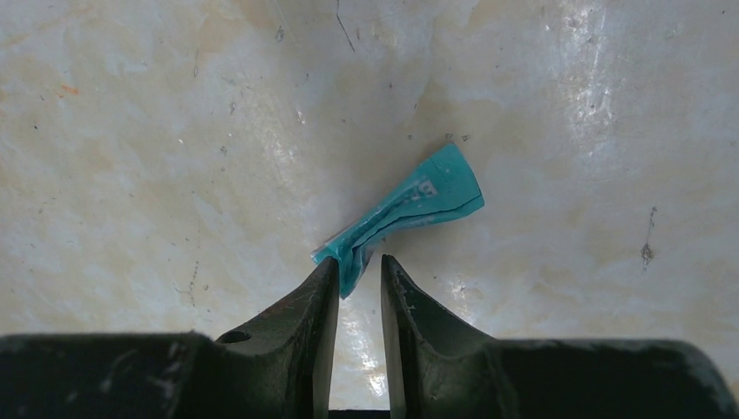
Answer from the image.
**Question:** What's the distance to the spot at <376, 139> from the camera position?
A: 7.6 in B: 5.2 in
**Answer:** B: 5.2 in

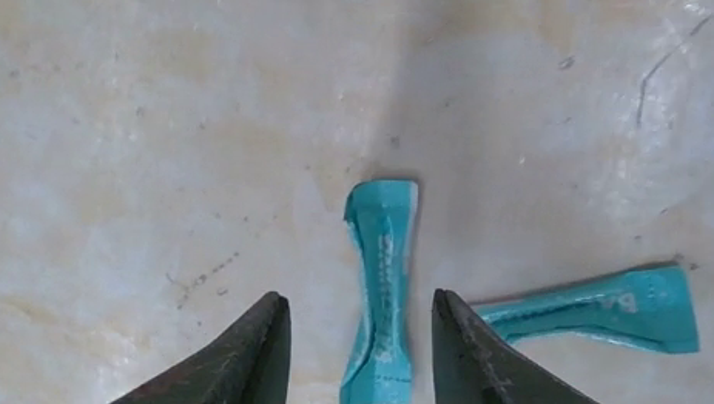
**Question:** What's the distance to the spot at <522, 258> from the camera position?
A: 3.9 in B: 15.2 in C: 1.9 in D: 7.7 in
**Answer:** D: 7.7 in

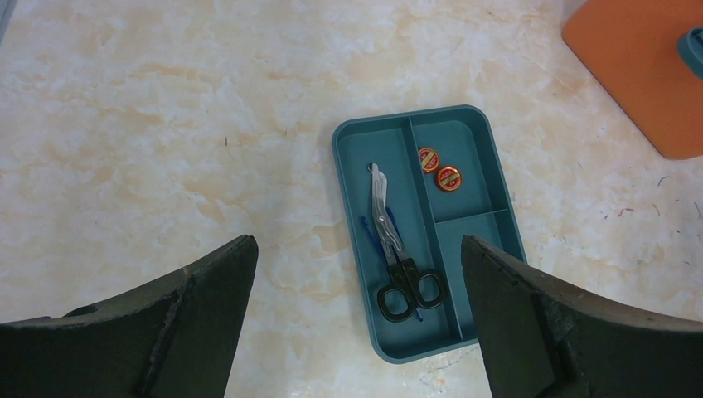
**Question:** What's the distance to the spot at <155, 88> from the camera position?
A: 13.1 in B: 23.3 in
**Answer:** A: 13.1 in

